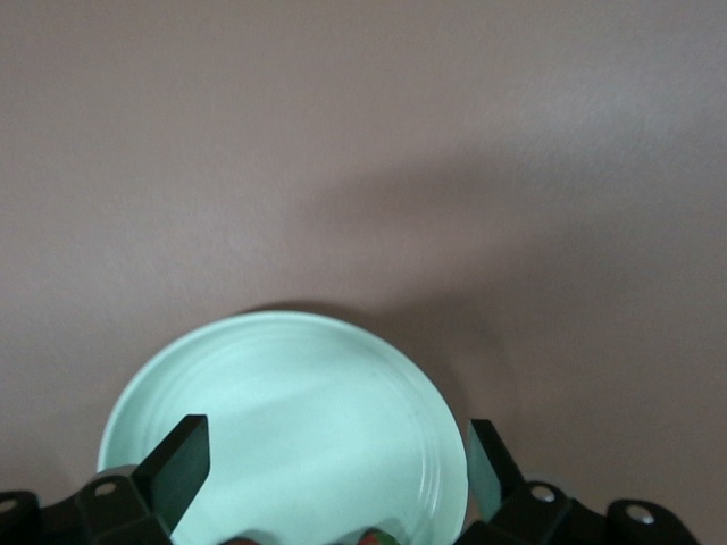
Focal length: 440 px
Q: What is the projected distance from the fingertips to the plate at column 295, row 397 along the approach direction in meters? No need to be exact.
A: approx. 0.09 m
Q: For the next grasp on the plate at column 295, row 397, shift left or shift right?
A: left
